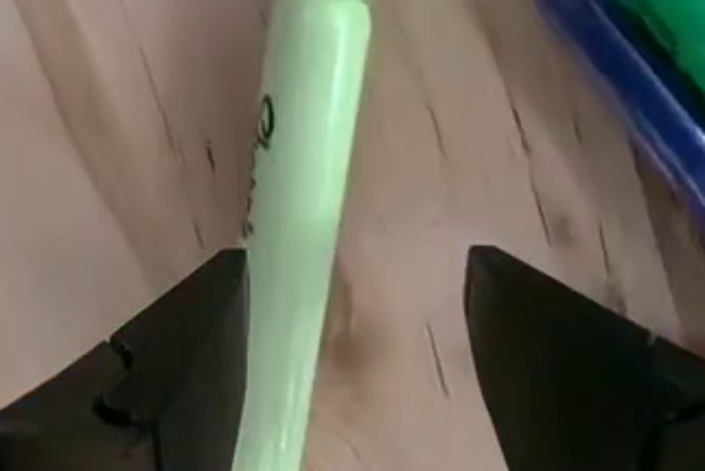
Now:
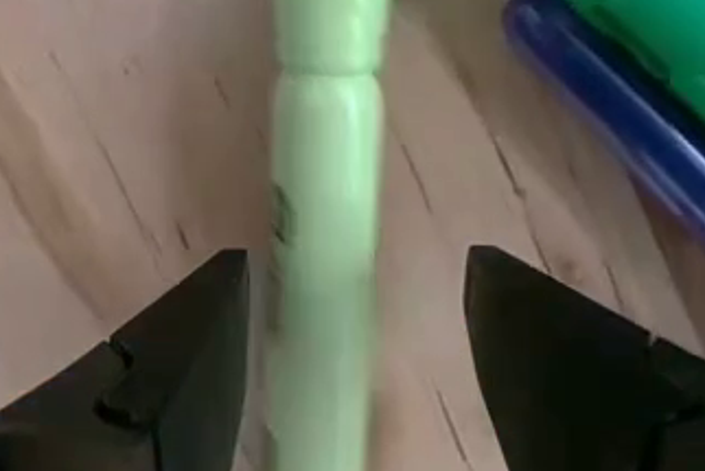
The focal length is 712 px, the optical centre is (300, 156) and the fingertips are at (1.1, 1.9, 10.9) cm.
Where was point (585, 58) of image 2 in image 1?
[603, 25]
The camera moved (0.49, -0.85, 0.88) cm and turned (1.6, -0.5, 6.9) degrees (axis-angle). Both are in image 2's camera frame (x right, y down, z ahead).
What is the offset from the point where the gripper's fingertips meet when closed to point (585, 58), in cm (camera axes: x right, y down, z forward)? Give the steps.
Match in image 1: (603, 25)
Lens distortion: small
Corrected for the turn = (603, 25) rotated by (-1.6, 0.5, -6.9) degrees = (592, 9)
Shift in y = 9 − 58 = -49 px
Pixels from centre = 9 − 156 = -147 px
Depth = (focal length × move down − pixels from centre × move ahead) / shift = (712 × (-0.85) − (-147) × 0.88) / (-49) = (-605.2 − (-129.36)) / (-49) = -475.84 / (-49) = 9.7 cm
Right of the camera = (x − centre x) × depth / focal length = (585 − 300) × 9.7 / 712 = 3.9 cm
Down from the camera = (y − centre y) × depth / focal length = (58 − 156) × 9.7 / 712 = -1.3 cm
Offset = (right, down, depth) − fingertips = (3.9, -1.3, 9.7) − (1.1, 1.9, 10.9) = (2.8, -3.2, -1.2) cm
If I closed now, would that point be between the fingertips? no
